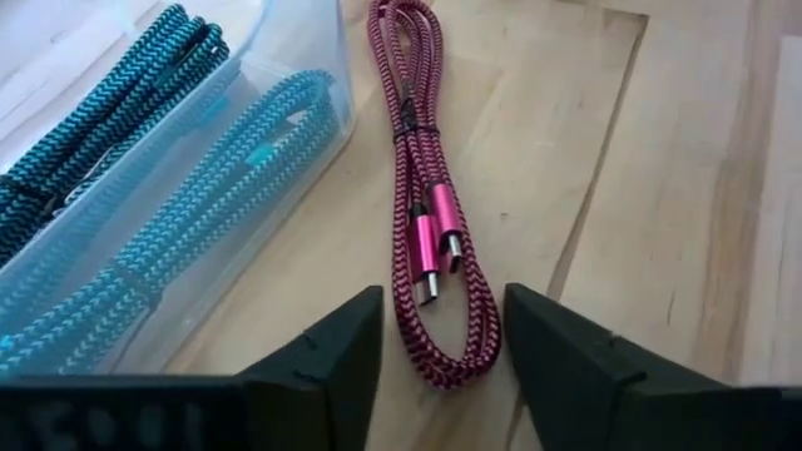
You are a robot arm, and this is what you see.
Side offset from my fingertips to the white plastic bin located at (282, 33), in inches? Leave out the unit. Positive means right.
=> -2.5
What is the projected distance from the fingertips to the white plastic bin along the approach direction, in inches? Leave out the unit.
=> 3.9
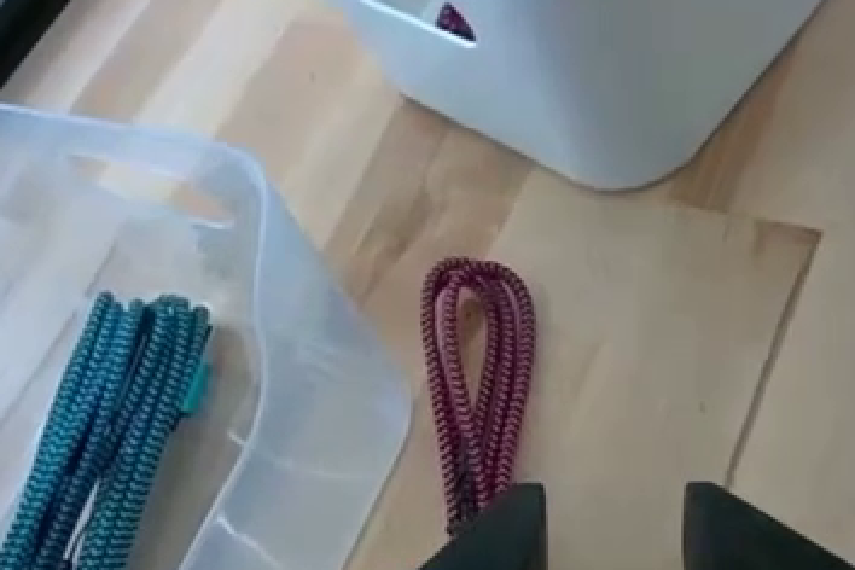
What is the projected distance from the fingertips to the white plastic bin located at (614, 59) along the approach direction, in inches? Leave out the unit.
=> 3.7
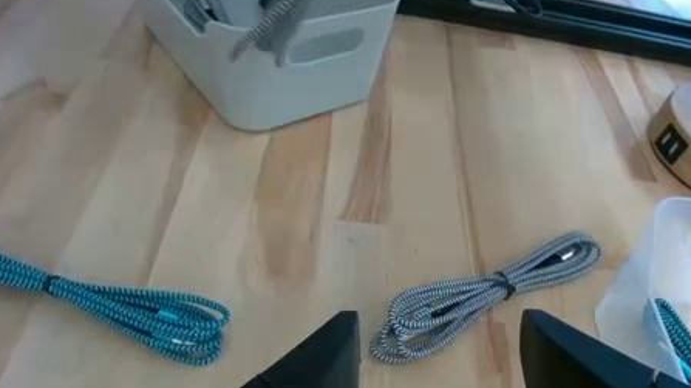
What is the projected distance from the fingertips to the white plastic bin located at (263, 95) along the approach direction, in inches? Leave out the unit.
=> 9.9
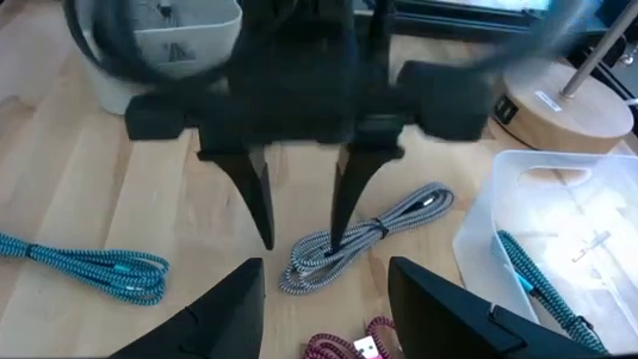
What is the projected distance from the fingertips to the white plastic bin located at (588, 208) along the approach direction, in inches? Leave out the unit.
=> 9.4
